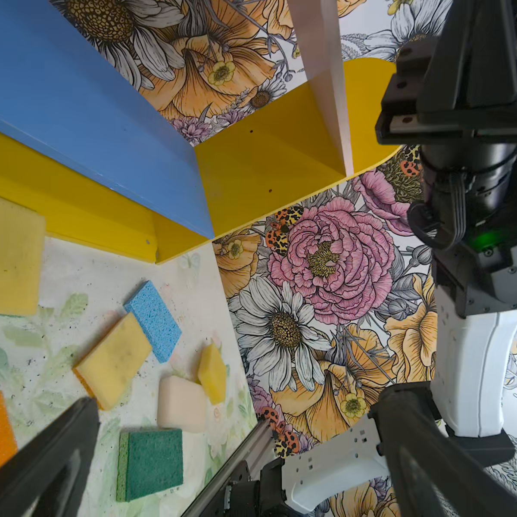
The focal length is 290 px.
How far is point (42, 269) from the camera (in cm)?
37.4
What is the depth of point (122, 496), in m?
0.357
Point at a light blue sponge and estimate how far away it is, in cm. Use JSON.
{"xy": [161, 329], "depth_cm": 52.6}
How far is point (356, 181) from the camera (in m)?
0.862
